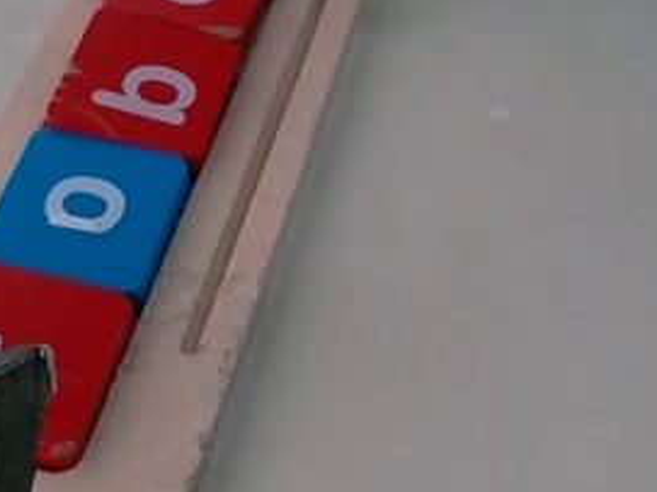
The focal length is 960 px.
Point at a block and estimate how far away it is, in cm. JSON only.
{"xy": [88, 209], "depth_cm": 17.9}
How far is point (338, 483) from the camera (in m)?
0.167
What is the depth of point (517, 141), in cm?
20.8
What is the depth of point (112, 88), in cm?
19.1
